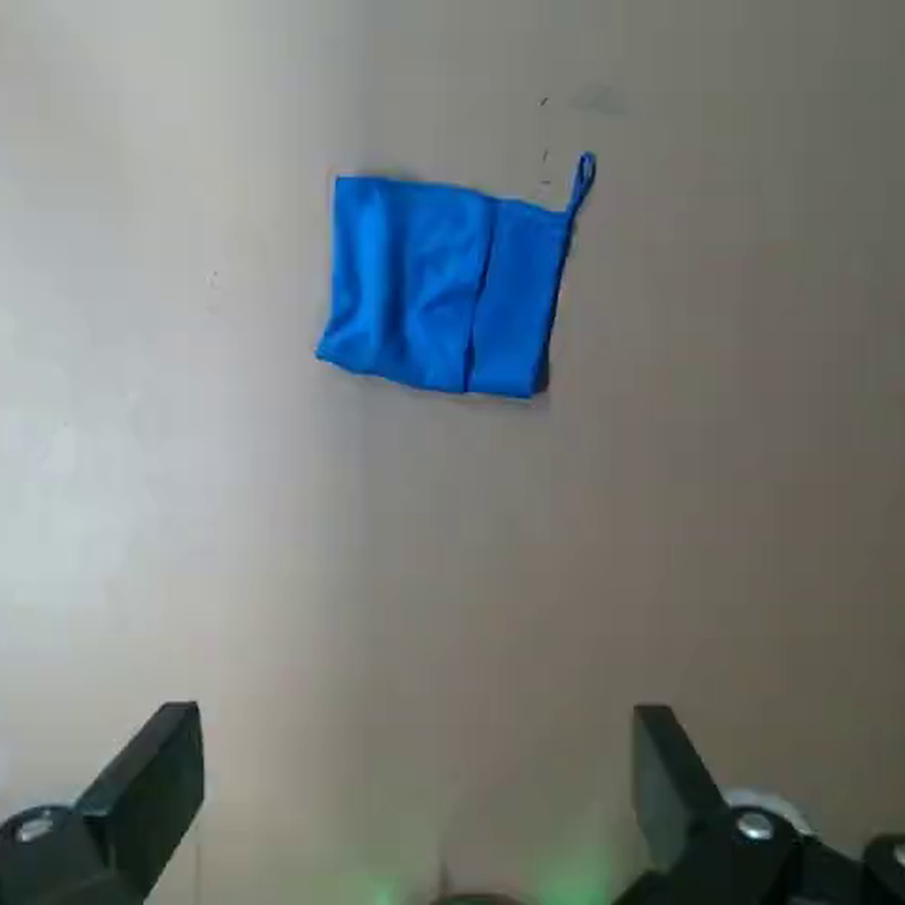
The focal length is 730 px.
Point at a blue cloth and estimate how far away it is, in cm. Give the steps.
Location: (445, 287)
Endpoints: (334, 252), (560, 278)
Apparent size = sqrt((560 - 334)**2 + (278 - 252)**2) = 227 px
Real size ~ 17.1 cm
Depth = focal length * real size / apparent size = 730 * 17.1 / 227 = 55.0 cm
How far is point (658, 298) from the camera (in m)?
0.554
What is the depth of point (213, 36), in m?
0.529
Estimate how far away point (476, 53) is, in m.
0.526
